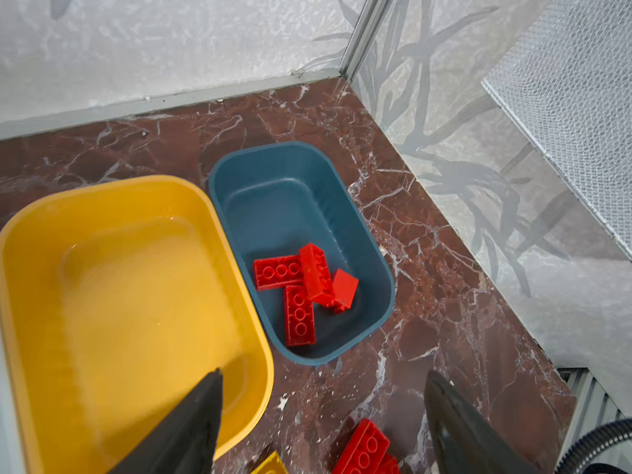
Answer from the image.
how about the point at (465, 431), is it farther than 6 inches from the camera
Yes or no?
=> No.
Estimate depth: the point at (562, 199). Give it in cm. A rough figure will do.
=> 41 centimetres.
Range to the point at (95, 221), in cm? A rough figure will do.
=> 28 centimetres.
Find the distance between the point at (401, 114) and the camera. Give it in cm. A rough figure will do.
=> 56 centimetres.
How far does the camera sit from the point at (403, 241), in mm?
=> 442 millimetres.
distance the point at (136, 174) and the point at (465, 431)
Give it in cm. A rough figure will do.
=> 39 centimetres.
